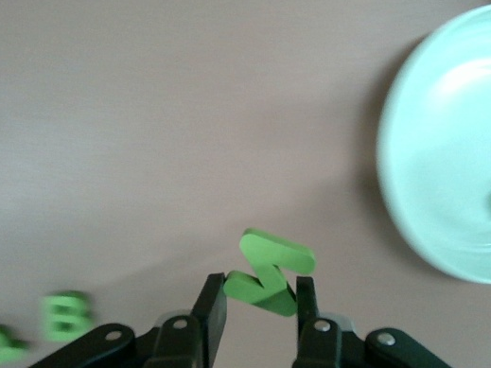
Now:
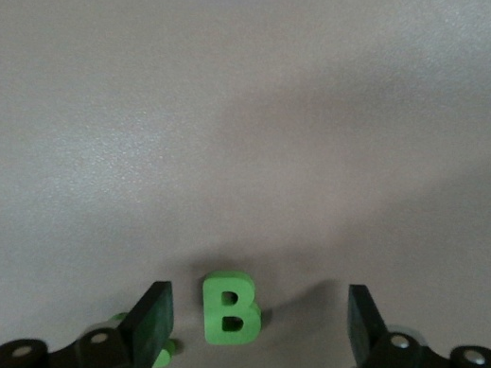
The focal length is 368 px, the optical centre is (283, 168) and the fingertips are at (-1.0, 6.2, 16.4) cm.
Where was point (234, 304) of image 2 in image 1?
[65, 313]
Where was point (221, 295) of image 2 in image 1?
[56, 308]
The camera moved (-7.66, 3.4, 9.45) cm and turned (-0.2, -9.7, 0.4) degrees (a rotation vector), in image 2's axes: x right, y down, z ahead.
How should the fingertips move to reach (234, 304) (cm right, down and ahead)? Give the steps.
Match in image 1: (65, 313)
Lens distortion: small
Without the rotation = (65, 313) rotated by (0.2, 9.7, -0.4) degrees = (143, 301)
Disparity in x = 143 - 234 = -91 px
Pixels from centre = 143 - 283 = -140 px
Depth = (focal length × move right - pixels from centre × move ahead) / disparity = (368 × (-7.66) - (-140) × 9.45) / (-91) = (-2818.88 - (-1323)) / (-91) = -1495.88 / (-91) = 16.4 cm
Right of the camera = (x - centre x) × depth / focal length = (234 - 283) × 16.4 / 368 = -2.2 cm
Down from the camera = (y - centre y) × depth / focal length = (304 - 168) × 16.4 / 368 = 6.1 cm
Offset = (right, down, depth) - fingertips = (-2.2, 6.1, 16.4) - (-1.0, 6.2, 16.4) = (-1.2, -0.1, 0.0) cm
Between the fingers? yes
